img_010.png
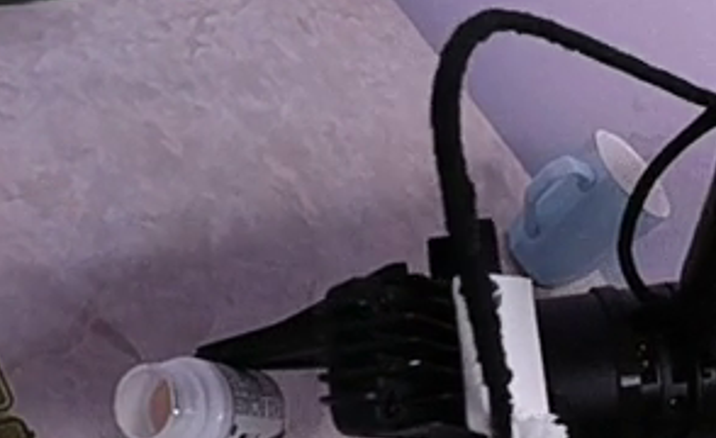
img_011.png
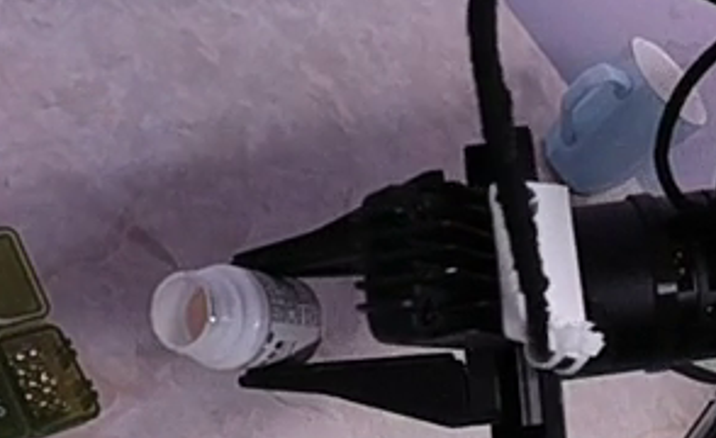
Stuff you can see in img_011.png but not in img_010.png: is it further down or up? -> Down
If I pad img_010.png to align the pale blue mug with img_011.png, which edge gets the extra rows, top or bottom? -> Bottom
